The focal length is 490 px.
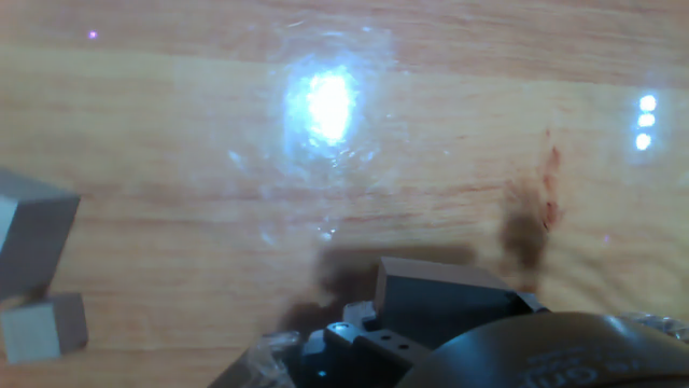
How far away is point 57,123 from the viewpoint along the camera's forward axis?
290mm

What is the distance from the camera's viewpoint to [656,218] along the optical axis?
1.018 ft

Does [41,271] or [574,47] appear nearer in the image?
[41,271]

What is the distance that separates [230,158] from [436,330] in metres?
0.176

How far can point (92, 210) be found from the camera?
0.293 meters

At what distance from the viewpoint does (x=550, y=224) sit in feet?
1.007

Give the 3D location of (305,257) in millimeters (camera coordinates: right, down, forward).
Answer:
(-29, 37, 300)

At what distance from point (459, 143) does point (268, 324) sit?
16.2 centimetres

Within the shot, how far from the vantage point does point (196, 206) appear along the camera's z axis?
0.296m

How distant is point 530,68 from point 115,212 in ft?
0.876

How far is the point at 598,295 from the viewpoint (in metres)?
0.310

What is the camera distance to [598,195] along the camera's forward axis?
30.8 cm

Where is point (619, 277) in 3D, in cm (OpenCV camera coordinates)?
(17.0, 5.1, 31.1)

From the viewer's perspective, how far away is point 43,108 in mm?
289

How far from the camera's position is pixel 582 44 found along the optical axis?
0.303m

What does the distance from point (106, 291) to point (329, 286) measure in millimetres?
135

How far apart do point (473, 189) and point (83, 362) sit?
26.1cm

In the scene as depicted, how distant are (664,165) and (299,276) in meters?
0.240

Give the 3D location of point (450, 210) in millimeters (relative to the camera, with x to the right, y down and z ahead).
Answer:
(62, 8, 303)
